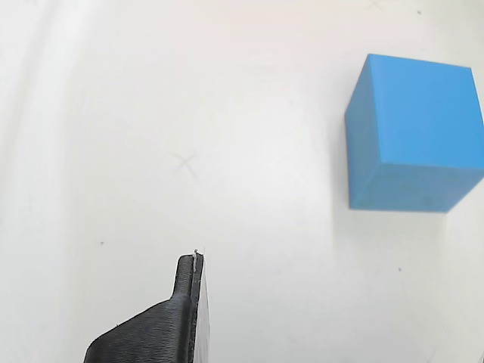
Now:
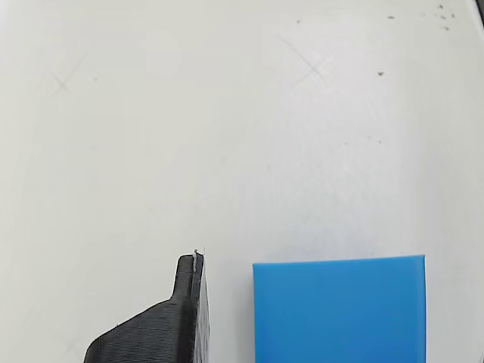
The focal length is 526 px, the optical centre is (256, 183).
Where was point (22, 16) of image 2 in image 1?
out of view
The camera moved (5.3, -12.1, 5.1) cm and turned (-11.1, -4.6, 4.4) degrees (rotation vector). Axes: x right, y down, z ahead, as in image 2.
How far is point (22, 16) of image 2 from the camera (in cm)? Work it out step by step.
In image 1: out of view, so can't triangulate
Depth: about 22.0 cm
